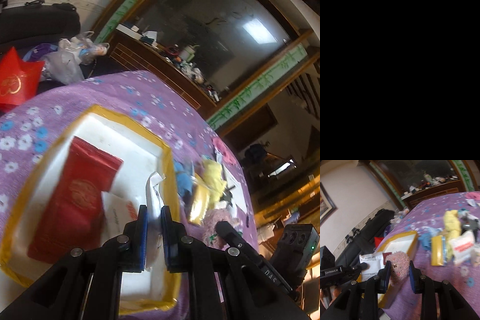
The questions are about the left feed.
Estimate how far from the lens pixel (252, 82) is. Round it. Answer: about 111cm
The flat white packet near (152, 194) from the red pouch near (76, 199), distance? Round it. Answer: about 9cm
Need depth of the red pouch near (76, 199) from the camera. Round it. Answer: about 14cm
Need to know the nearer one: the flat white packet near (152, 194) or the yellow-rimmed white box near (168, 157). Answer: the flat white packet
Tell me how far into the scene pixel (206, 107) sits, measured from the camera. Round it. Answer: about 134cm
What's the range from the camera to pixel (116, 165)? Round it. Answer: about 22cm
How far is the yellow-rimmed white box near (168, 157) located from pixel (206, 107)? Round it. Answer: about 121cm
